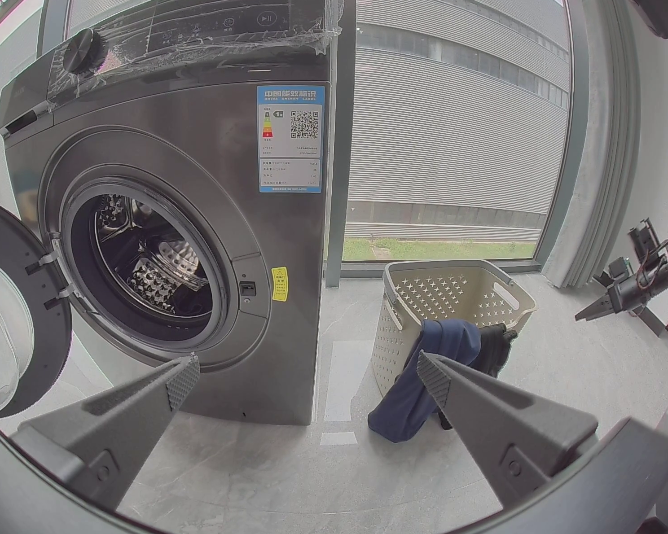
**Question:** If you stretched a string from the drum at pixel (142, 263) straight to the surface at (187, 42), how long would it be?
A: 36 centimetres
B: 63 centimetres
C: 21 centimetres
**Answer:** B

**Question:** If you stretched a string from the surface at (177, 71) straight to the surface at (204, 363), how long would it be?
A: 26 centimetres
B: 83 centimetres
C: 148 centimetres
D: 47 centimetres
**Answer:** D

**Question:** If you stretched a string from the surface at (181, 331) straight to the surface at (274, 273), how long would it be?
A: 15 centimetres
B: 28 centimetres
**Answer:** B

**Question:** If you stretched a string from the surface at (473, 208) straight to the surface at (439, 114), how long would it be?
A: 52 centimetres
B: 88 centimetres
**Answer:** A

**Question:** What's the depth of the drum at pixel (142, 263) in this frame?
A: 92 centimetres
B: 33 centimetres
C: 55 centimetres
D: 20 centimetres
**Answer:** C

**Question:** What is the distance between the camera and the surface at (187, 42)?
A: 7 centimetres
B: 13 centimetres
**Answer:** B

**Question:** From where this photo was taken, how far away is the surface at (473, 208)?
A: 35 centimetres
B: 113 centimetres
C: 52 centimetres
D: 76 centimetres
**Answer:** B

